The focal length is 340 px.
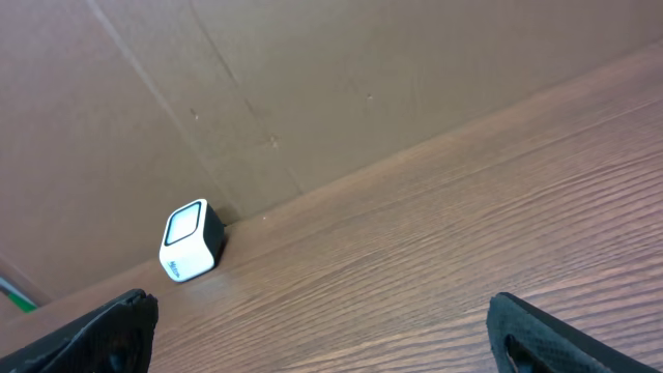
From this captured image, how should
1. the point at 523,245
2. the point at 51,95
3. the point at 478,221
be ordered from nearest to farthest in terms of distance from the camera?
1. the point at 523,245
2. the point at 478,221
3. the point at 51,95

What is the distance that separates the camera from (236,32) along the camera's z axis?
543 millimetres

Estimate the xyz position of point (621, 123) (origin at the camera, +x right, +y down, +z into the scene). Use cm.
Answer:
(35.0, -7.3, 39.8)

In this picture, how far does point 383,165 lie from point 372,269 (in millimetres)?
264

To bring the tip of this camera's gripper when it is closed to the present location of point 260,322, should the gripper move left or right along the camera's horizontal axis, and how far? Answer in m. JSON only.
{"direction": "left", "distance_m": 0.081}

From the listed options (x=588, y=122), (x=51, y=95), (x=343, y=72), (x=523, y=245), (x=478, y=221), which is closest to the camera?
(x=523, y=245)

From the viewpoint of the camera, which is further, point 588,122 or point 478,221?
point 588,122

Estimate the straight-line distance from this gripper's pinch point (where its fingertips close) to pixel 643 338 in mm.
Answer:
241

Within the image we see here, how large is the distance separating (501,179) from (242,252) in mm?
417

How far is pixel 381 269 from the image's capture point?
37.9 cm

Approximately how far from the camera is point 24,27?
0.558m

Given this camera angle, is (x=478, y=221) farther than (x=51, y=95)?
No

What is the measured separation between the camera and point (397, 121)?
1.961ft

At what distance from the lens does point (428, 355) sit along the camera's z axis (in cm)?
26.8

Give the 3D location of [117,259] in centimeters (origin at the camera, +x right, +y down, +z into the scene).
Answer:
(-49.8, 17.6, 78.8)

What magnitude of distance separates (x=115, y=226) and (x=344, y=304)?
2.045 ft

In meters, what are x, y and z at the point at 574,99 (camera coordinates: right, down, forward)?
(0.362, -0.125, 0.490)

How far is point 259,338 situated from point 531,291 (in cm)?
28.0

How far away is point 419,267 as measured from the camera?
1.166ft

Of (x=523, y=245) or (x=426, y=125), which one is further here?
(x=426, y=125)

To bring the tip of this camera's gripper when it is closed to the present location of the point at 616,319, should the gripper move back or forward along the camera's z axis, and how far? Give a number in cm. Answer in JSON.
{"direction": "forward", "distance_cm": 13.3}

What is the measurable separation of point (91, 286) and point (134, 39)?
598 millimetres

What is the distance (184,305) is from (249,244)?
0.140 metres

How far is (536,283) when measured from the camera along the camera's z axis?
277 mm

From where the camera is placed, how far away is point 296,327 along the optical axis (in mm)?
363

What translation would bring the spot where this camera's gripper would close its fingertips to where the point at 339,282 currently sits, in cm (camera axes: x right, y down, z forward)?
(1.3, 8.0, 30.1)

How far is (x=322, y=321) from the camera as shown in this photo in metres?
0.354
